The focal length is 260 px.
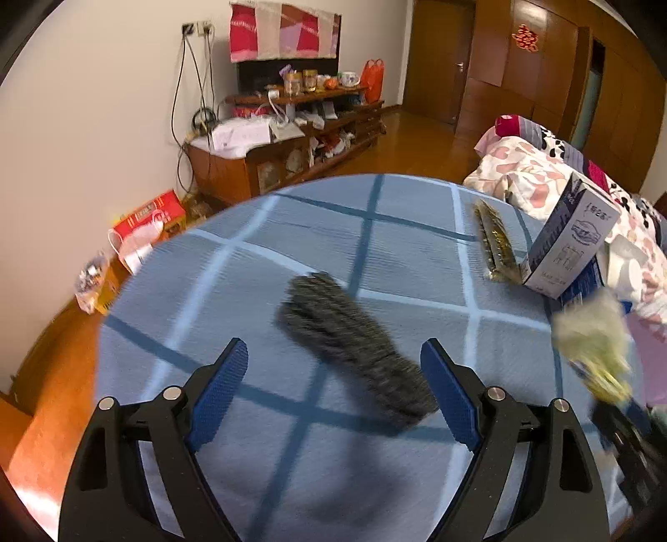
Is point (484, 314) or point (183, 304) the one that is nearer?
point (183, 304)

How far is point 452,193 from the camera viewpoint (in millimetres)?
311

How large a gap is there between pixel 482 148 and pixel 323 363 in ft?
6.846

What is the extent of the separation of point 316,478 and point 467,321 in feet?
0.542

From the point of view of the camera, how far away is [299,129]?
106.3 cm

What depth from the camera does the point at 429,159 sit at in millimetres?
1956

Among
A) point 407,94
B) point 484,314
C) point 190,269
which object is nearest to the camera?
point 190,269

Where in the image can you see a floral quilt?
[538, 175]

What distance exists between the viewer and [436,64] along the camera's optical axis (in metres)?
2.393

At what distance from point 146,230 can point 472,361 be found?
1.107m

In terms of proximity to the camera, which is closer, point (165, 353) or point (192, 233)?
point (165, 353)

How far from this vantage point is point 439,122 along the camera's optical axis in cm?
290.6

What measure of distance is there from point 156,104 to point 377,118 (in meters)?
1.595

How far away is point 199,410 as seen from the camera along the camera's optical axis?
0.208 feet

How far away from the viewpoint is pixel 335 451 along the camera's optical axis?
0.425ft

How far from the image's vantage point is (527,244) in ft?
0.838

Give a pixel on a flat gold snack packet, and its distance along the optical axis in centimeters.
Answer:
(494, 242), 23.9 centimeters

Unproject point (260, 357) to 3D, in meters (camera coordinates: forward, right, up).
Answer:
(0.165, -0.050, -0.057)

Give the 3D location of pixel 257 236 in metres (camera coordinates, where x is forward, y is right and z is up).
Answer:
(0.219, -0.068, 0.033)

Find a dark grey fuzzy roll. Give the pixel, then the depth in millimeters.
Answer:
[354, 346], 145 millimeters
